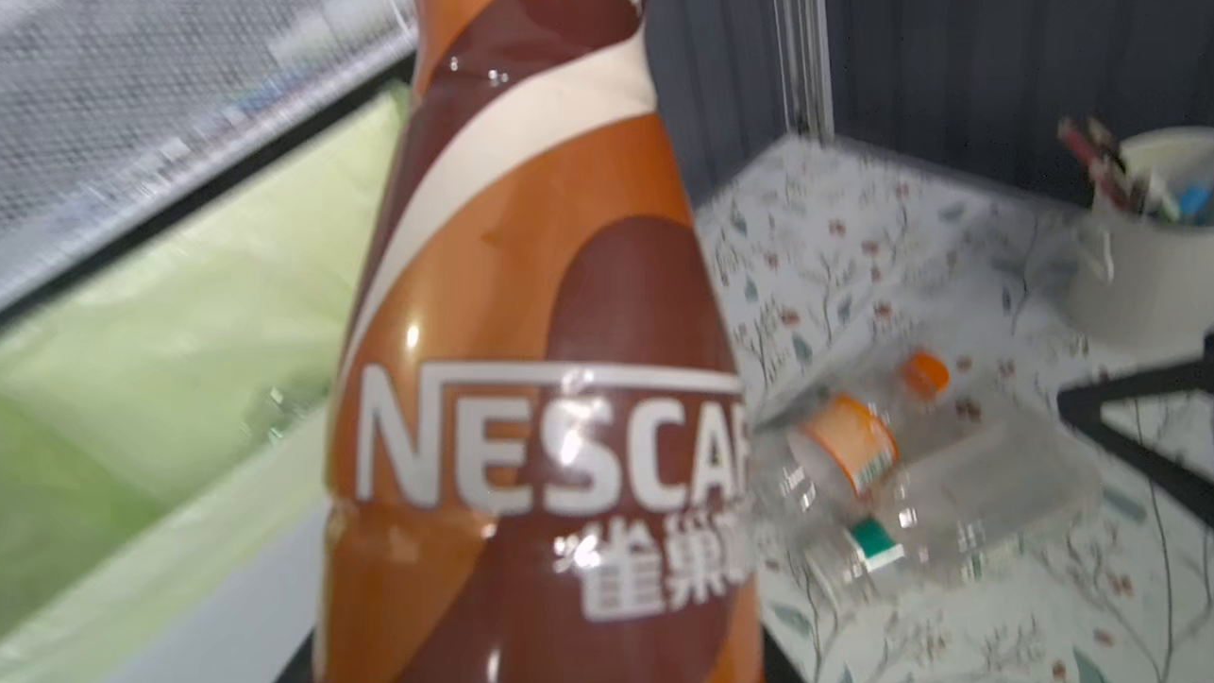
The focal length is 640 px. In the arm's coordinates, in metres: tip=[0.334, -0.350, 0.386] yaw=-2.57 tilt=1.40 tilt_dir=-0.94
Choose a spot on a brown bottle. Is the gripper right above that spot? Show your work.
Brown bottle: pixel (539, 304)
Spot straight below the gripper: (529, 633)
Offset right in the image ≈ 0.020 m
Offset up in the image ≈ 0.004 m
Image right, in the arm's axes = (cos(yaw), sin(yaw)) = (cos(-2.57), sin(-2.57)) = (-0.841, -0.541)
Image up, in the arm's axes = (-sin(yaw), cos(yaw)) = (0.541, -0.841)
Move = offset right * image right + offset up * image up = 0.020 * (-0.841, -0.541) + 0.004 * (0.541, -0.841) = (-0.015, -0.014) m
Goal = tip + move = (0.334, -0.350) + (-0.015, -0.014) = (0.319, -0.364) m
Length of the move = sqrt((-0.015)^2 + (-0.014)^2) = 0.021 m
Lined up (within 0.02 m)? 0.021 >= 0.02, so no
